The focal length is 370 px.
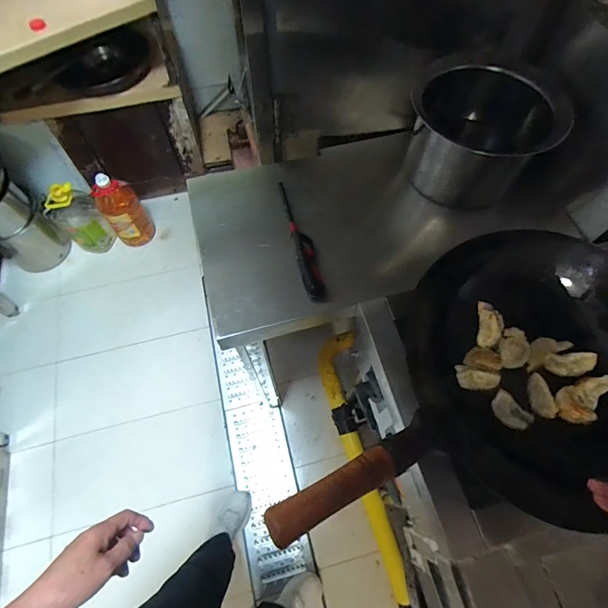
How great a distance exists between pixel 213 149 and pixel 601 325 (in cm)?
160.5

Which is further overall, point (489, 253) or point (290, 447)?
point (290, 447)

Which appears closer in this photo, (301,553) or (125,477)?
(301,553)

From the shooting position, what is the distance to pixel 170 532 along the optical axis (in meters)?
1.11

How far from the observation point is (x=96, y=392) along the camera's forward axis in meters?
1.40

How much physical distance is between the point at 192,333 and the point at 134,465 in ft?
1.67

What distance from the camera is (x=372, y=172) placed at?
0.83 metres

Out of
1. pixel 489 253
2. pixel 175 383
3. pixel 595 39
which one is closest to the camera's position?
pixel 489 253

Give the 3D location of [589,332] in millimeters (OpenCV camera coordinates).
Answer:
(405, 41, 527)

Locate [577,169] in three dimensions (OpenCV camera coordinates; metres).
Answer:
(0.591, -0.291, 0.805)

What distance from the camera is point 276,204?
770 mm

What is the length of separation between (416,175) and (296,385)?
33.41 inches

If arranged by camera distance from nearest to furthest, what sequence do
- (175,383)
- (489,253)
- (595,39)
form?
(489,253) < (595,39) < (175,383)

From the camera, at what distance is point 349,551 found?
1.16m

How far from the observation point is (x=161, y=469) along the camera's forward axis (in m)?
1.28

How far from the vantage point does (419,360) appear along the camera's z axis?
1.646 ft

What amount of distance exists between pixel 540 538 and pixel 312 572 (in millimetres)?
847

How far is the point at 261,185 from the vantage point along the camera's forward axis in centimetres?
77.8

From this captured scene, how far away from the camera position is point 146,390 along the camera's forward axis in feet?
4.68

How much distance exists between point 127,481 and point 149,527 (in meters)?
0.96

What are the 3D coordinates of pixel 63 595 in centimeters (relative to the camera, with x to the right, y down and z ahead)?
(-23.2, 28.1, 35.8)

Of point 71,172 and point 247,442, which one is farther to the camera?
point 71,172

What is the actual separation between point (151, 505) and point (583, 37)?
5.387 ft
